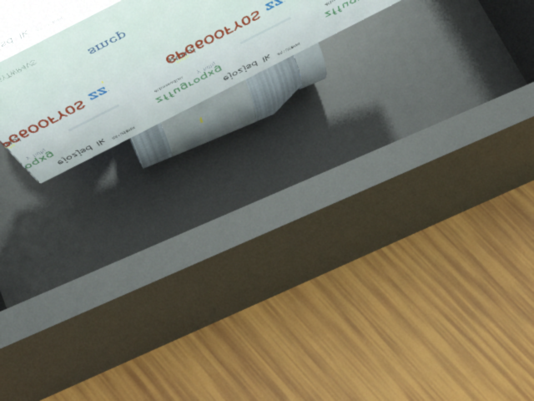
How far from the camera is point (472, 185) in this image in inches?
15.52

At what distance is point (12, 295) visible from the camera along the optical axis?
0.425m

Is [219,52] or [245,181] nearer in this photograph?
[219,52]

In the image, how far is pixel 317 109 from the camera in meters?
0.454

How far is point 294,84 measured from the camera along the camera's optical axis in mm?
430

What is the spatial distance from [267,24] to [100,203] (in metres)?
0.139

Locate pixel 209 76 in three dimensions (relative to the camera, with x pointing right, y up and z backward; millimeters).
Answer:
(-23, 49, -359)

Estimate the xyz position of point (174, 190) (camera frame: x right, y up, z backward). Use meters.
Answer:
(-0.045, 0.005, -0.441)

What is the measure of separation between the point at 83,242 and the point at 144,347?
62 millimetres

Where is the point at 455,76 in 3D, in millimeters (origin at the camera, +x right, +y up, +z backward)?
(95, 63, -460)

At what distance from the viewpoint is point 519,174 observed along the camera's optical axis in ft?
1.365

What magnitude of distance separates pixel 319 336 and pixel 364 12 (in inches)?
5.94

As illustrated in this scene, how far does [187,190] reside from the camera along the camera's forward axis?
1.447 ft

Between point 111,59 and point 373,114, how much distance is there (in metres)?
0.165

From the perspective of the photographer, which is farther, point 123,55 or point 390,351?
point 390,351

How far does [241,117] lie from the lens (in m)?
0.423

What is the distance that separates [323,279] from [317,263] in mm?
31

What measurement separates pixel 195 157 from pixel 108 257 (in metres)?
0.065

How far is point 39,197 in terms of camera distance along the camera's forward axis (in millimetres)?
440

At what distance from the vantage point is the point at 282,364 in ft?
1.376

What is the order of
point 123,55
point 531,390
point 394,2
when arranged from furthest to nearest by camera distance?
point 531,390 → point 394,2 → point 123,55

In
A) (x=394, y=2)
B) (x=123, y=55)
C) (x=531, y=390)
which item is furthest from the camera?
(x=531, y=390)
